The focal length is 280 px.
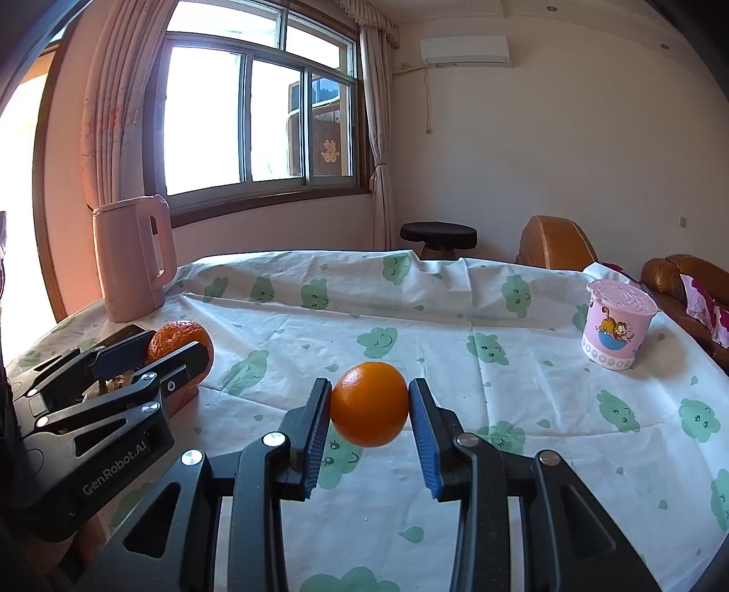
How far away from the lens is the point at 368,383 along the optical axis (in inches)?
4.33

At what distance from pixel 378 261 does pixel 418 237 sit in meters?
1.654

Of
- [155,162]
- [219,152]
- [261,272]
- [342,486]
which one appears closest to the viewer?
[342,486]

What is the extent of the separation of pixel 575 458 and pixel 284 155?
194.7cm

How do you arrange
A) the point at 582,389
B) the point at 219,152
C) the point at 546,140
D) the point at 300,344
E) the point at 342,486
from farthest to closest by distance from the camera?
1. the point at 546,140
2. the point at 219,152
3. the point at 300,344
4. the point at 582,389
5. the point at 342,486

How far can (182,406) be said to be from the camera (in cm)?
21.2

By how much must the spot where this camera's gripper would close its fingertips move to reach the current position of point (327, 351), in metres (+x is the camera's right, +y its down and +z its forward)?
(-0.044, 0.004, 0.167)

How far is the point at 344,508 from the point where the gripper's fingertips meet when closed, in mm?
85

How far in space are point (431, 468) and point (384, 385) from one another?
0.044 meters

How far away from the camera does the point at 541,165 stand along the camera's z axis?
1.711 metres

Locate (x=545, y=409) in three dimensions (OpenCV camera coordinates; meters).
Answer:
(0.158, 0.085, 0.202)

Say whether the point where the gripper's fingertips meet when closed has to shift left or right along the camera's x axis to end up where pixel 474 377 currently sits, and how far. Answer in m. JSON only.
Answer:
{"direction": "right", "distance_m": 0.101}

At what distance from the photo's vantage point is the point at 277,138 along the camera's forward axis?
4.810 feet

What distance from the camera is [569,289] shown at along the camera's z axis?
0.334 meters

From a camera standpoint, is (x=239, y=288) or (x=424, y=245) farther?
(x=424, y=245)

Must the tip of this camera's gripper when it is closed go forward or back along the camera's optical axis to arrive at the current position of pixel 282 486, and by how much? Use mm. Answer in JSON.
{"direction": "back", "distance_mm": 67}

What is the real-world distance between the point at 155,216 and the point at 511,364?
562mm

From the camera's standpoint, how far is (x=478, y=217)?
2.170 meters

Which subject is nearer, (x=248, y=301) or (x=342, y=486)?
(x=342, y=486)

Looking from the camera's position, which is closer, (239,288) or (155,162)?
(239,288)

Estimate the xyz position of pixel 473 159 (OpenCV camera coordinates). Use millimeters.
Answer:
(894, -1300, 1980)

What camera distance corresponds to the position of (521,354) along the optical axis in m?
0.280

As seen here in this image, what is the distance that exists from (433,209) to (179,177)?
2009 millimetres

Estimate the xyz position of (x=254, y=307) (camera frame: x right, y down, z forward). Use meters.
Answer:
(-0.168, -0.010, 0.395)

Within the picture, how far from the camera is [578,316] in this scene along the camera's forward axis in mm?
319

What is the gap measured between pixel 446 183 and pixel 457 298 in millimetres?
2210

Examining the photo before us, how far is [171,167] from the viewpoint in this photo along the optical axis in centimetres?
94.3
